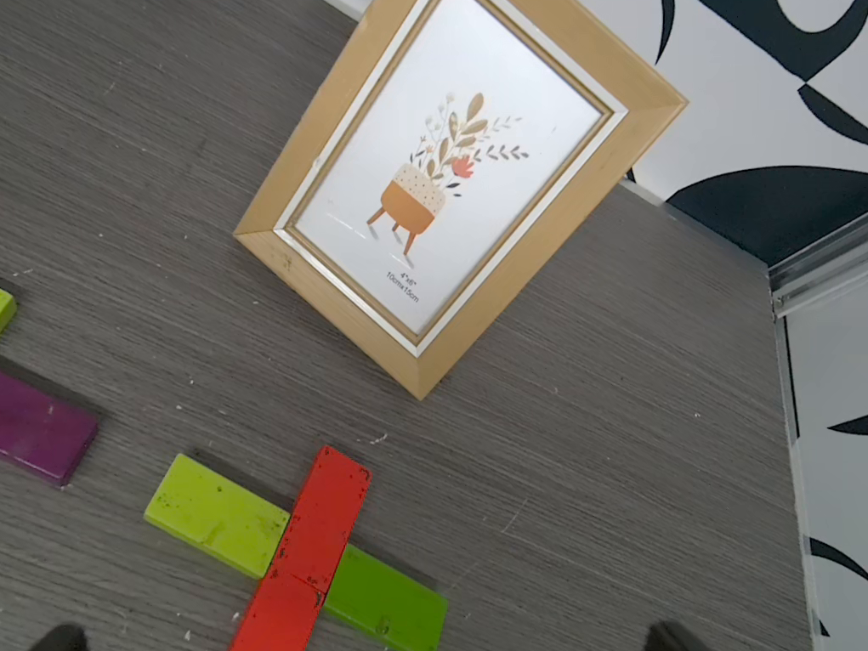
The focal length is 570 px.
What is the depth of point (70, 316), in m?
0.287
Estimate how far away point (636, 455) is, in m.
0.388
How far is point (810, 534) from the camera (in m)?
0.467
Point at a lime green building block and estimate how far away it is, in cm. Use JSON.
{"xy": [200, 506], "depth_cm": 25.8}
